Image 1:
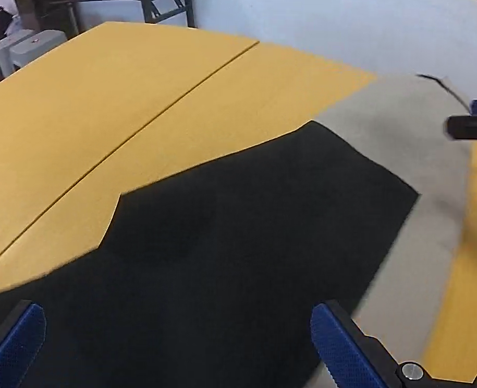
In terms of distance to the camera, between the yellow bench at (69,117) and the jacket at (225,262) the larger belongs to the yellow bench.
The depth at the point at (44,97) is 41 cm.
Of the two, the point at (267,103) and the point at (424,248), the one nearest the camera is the point at (424,248).
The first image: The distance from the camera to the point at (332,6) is 123 cm.
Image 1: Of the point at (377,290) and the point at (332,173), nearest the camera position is the point at (377,290).
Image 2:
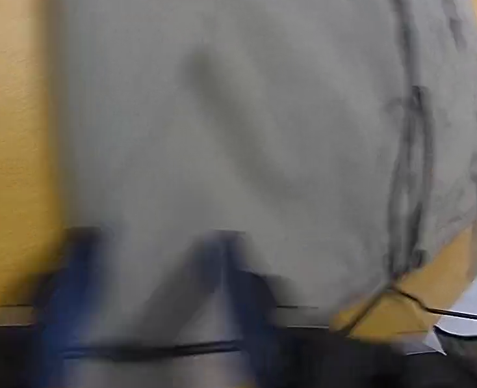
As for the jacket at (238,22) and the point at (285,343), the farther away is the jacket at (238,22).
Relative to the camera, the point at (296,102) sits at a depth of 17 cm.
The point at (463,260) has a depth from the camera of 39 cm.
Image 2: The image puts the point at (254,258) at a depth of 16 cm.
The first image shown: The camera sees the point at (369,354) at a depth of 8 cm.
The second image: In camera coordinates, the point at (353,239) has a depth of 21 cm.
